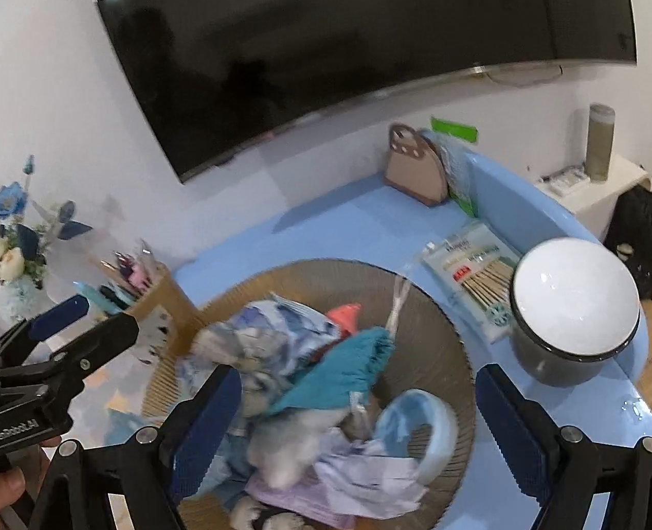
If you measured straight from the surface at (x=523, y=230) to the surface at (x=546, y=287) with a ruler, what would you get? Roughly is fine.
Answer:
About 13 cm
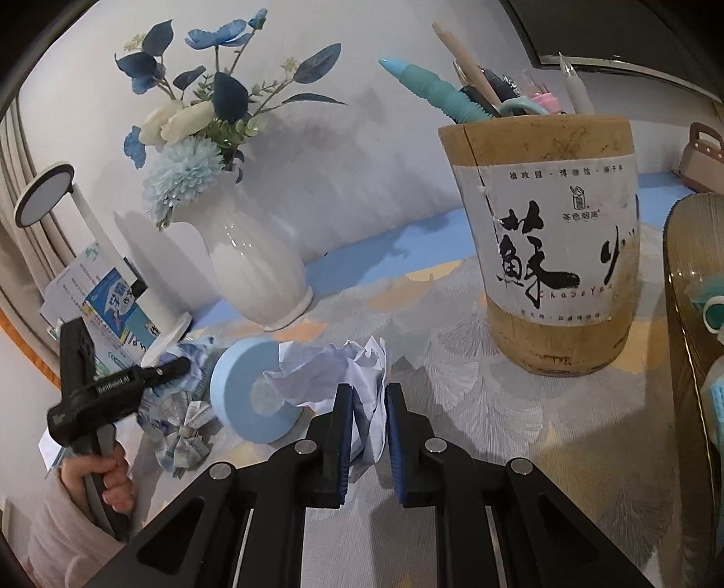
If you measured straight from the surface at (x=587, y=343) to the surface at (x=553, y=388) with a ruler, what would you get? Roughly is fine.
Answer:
About 3 cm
